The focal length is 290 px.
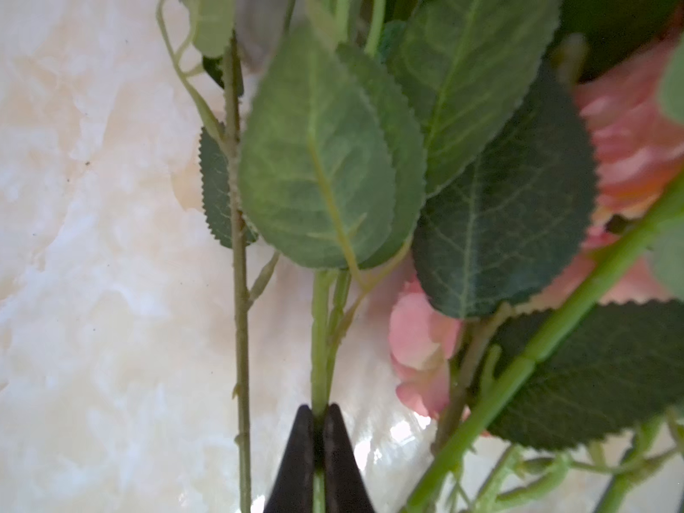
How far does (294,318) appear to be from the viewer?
12.5cm

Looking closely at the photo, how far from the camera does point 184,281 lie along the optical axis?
122mm

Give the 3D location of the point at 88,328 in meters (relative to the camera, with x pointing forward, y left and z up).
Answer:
(0.122, 0.118, -0.031)

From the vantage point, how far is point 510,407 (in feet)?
0.260

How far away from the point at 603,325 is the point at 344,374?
8.7 centimetres

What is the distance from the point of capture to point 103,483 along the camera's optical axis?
0.125 metres

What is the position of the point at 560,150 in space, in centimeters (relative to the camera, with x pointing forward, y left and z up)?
(6.8, -4.7, 2.2)

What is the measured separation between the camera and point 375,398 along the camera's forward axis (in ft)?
0.418

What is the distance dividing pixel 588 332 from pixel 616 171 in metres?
0.035

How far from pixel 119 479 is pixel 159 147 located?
146 millimetres

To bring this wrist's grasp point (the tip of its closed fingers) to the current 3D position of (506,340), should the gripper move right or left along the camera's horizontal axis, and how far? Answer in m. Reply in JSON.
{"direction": "right", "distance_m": 0.054}

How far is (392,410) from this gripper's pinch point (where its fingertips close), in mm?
48

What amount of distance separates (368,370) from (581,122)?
103 mm

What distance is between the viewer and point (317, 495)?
79 mm

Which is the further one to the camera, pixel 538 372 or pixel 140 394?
pixel 140 394

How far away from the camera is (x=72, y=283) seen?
0.397 ft

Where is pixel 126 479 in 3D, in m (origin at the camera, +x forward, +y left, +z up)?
(0.126, 0.102, -0.099)

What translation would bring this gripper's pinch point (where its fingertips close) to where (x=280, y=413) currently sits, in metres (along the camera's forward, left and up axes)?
(0.033, 0.018, -0.015)

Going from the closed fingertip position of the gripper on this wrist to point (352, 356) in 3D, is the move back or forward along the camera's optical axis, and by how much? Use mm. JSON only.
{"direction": "forward", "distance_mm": 32}

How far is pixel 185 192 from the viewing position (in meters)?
0.121

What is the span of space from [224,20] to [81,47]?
0.325 ft

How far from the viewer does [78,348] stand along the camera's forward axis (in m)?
0.122

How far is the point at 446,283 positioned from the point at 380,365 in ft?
0.200

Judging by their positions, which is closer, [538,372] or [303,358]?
[538,372]

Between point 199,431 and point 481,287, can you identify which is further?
point 199,431
